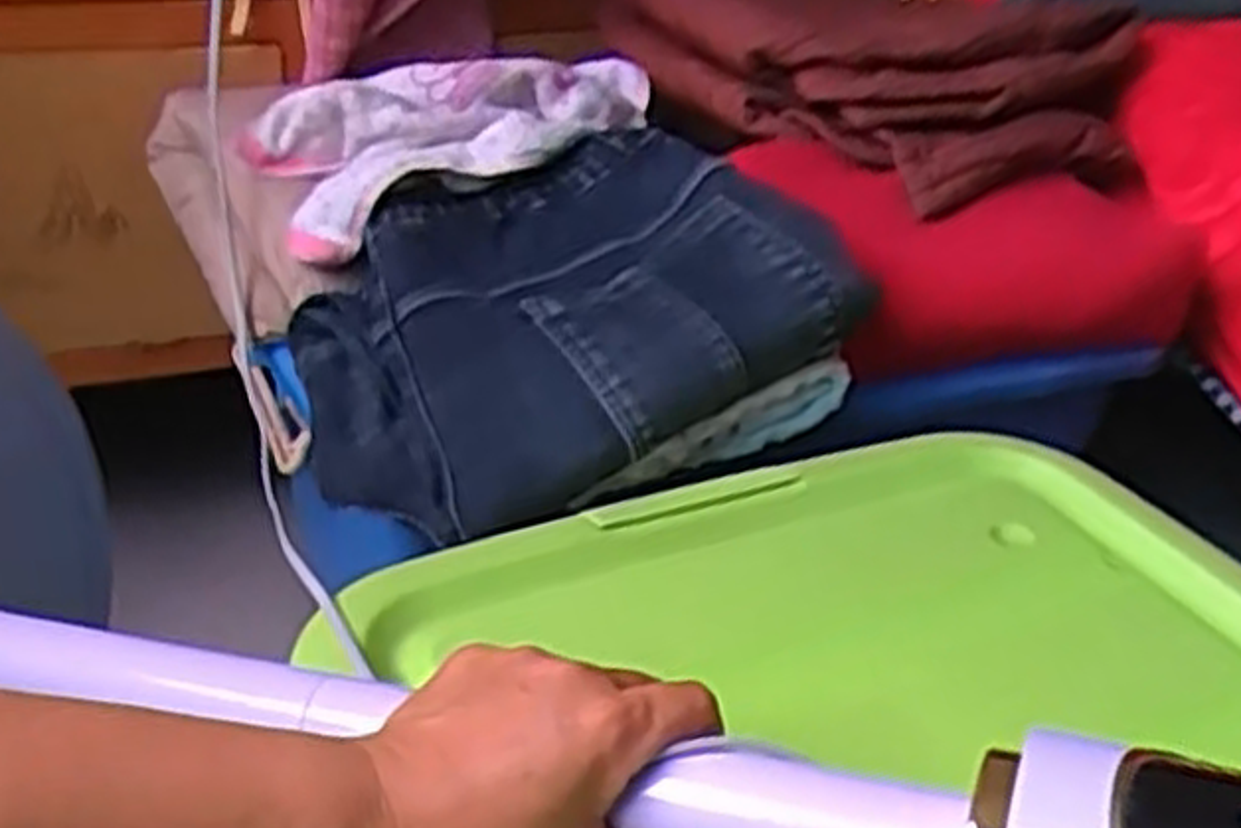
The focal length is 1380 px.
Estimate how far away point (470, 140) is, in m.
0.84
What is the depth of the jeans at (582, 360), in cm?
77.3
